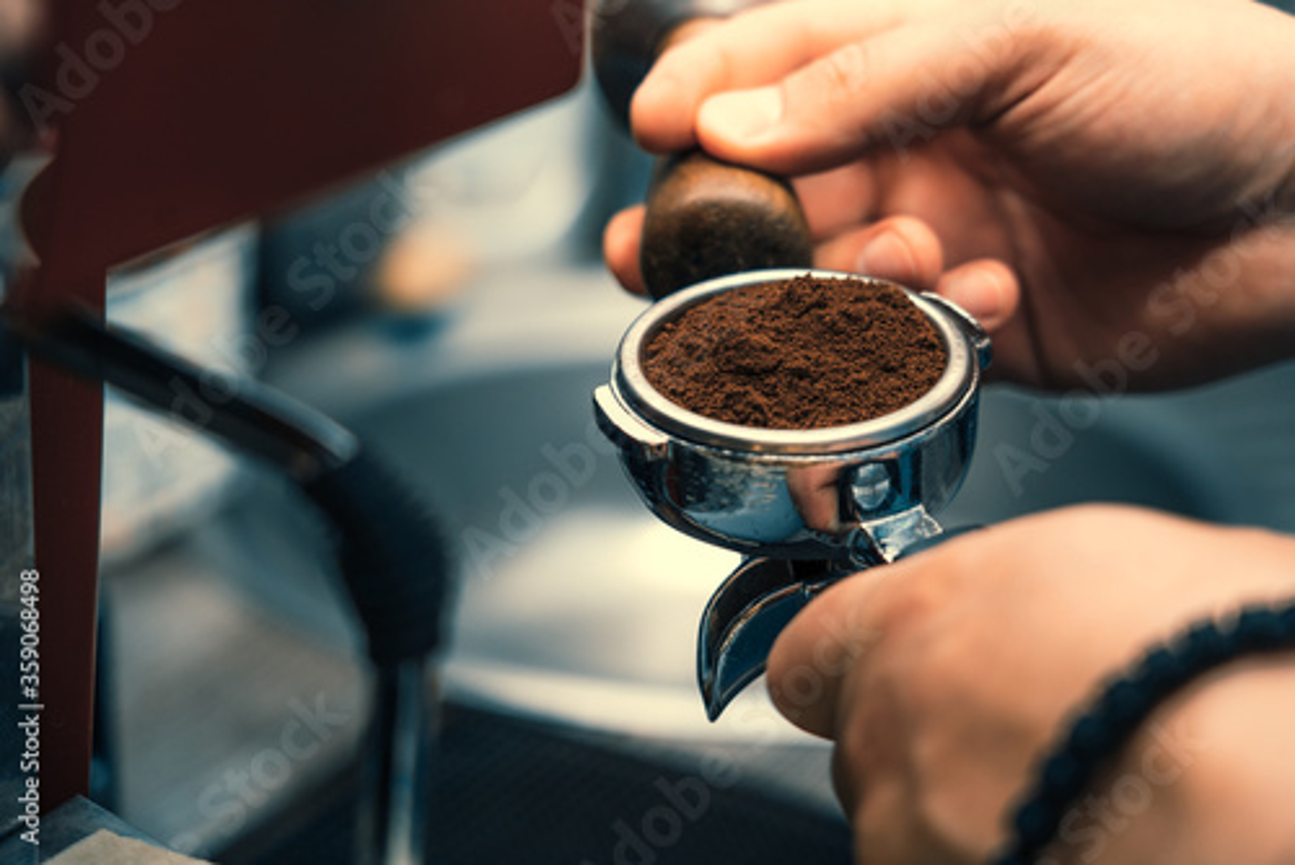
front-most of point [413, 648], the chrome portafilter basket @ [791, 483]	chrome portafilter basket @ [791, 483]
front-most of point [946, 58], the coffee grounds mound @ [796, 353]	coffee grounds mound @ [796, 353]
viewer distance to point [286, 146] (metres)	0.410
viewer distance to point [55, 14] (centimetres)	36.4
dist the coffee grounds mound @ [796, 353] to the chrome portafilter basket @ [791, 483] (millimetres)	40
